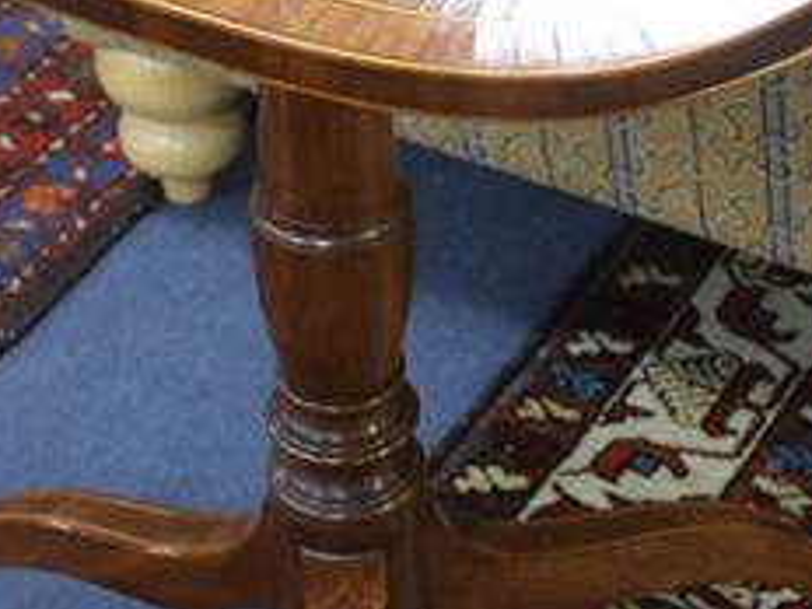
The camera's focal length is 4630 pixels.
Does the white painted furniture leg at <173, 117> measure wider than 0.04 m across?
[A] No
[B] Yes
Answer: B
